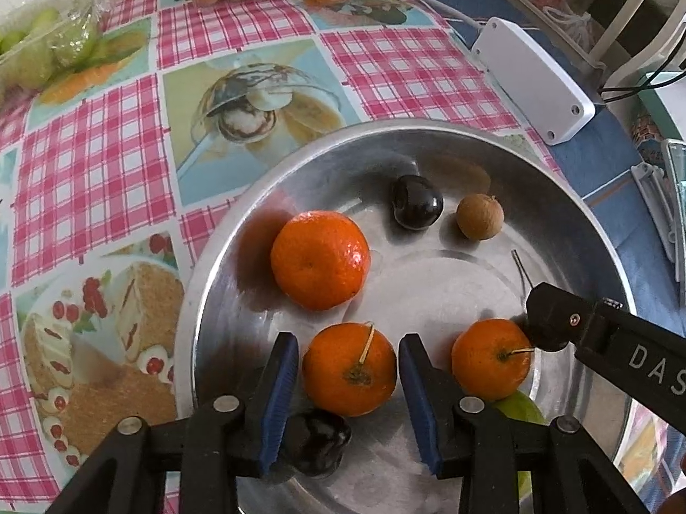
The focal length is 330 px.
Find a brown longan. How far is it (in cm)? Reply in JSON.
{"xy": [480, 216], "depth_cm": 15.5}
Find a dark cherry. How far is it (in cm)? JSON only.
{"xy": [318, 441], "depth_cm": 10.7}
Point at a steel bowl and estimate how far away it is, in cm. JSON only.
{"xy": [447, 139], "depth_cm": 15.7}
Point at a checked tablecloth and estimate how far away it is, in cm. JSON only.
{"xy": [97, 155], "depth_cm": 15.4}
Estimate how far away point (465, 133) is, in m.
0.156
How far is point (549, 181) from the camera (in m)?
0.158
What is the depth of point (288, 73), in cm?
19.4
